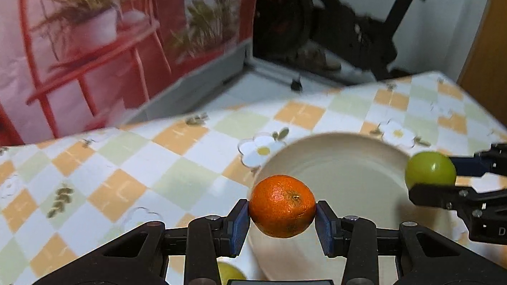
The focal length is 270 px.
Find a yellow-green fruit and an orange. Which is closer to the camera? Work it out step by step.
Yellow-green fruit: pixel (227, 271), depth ~ 17.3 cm
Orange: pixel (281, 205), depth ~ 14.0 cm
Compare the depths: 14.0 < 17.3
Closer to the camera: orange
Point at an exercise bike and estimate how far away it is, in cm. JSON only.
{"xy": [289, 19], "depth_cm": 114.7}
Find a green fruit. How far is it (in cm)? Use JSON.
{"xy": [426, 166], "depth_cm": 20.0}
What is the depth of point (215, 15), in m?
0.915
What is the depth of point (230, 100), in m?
1.185
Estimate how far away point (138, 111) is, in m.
0.793
